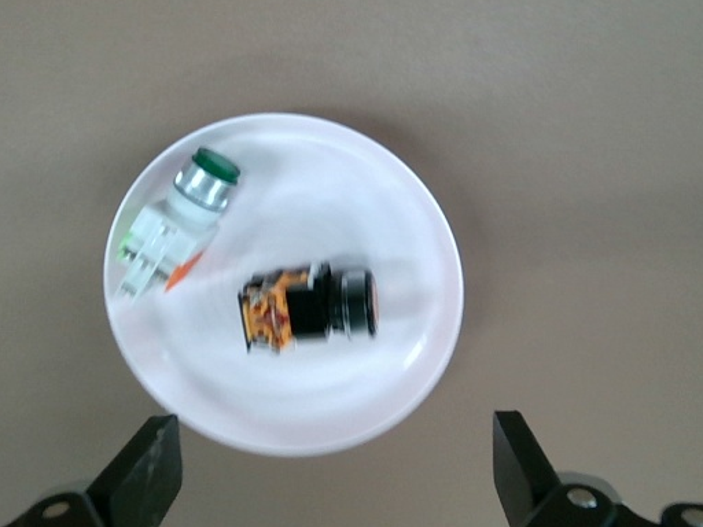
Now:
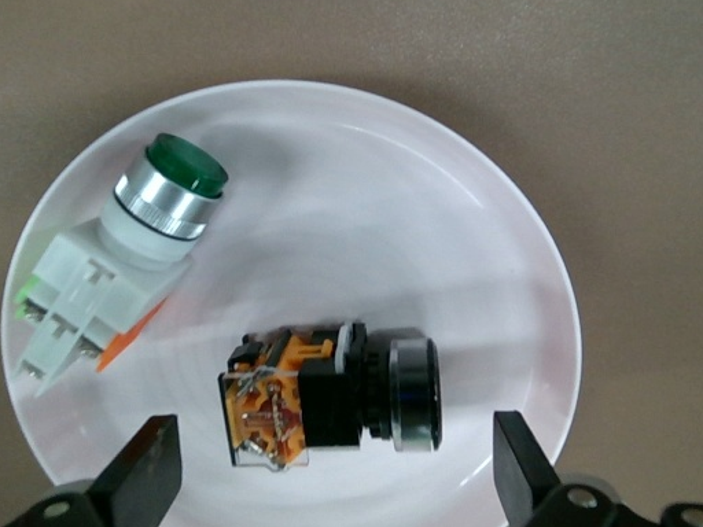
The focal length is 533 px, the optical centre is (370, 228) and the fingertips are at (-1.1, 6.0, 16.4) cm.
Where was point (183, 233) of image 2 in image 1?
[216, 205]
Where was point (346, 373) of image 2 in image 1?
[315, 289]
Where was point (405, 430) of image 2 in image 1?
[352, 325]
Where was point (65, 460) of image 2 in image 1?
[141, 356]
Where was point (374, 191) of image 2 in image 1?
[331, 179]
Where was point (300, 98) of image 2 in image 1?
[283, 124]
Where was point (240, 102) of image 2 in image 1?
[247, 127]
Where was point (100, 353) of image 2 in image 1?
[167, 279]
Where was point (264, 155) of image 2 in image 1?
[263, 159]
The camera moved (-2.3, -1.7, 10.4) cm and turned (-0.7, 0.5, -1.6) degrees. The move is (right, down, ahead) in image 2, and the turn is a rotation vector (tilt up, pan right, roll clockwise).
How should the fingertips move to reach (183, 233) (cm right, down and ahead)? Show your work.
In image 1: (216, 205)
Lens distortion: small
With the camera's turn undone = (216, 205) rotated by (0.7, -0.5, 1.6) degrees = (212, 194)
Parallax in y = 194 − 233 = -39 px
Pixels from centre = 194 − 228 = -34 px
Depth = (focal length × move down − pixels from centre × move ahead) ÷ parallax = (533 × (-1.7) − (-34) × 10.4) ÷ (-39) = (-906.1 − (-353.6)) ÷ (-39) = -552.5 ÷ (-39) = 14.2 cm
Right of the camera = (x − centre x) × depth ÷ focal length = (183 − 370) × 14.2 ÷ 533 = -5.0 cm
Down from the camera = (y − centre y) × depth ÷ focal length = (233 − 228) × 14.2 ÷ 533 = 0.1 cm
From the fingertips = (right, down, depth) − fingertips = (-5.0, 0.1, 14.2) − (-1.1, 6.0, 16.4) = (-3.9, -5.9, -2.2) cm
Between the fingers? no
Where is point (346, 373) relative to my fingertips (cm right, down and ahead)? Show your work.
In image 1: (315, 289)
Lens distortion: small
With the camera's turn undone = (315, 289) rotated by (0.7, -0.5, 1.6) degrees = (309, 281)
Parallax in y = 281 − 373 = -92 px
Pixels from centre = 281 − 228 = 53 px
Depth = (focal length × move down − pixels from centre × move ahead) ÷ parallax = (533 × (-1.7) − 53 × 10.4) ÷ (-92) = (-906.1 − 551.2) ÷ (-92) = -1457.3 ÷ (-92) = 15.8 cm
Right of the camera = (x − centre x) × depth ÷ focal length = (346 − 370) × 15.8 ÷ 533 = -0.7 cm
Down from the camera = (y − centre y) × depth ÷ focal length = (373 − 228) × 15.8 ÷ 533 = 4.3 cm
From the fingertips = (right, down, depth) − fingertips = (-0.7, 4.3, 15.8) − (-1.1, 6.0, 16.4) = (0.4, -1.7, -0.6) cm
Between the fingers? maybe
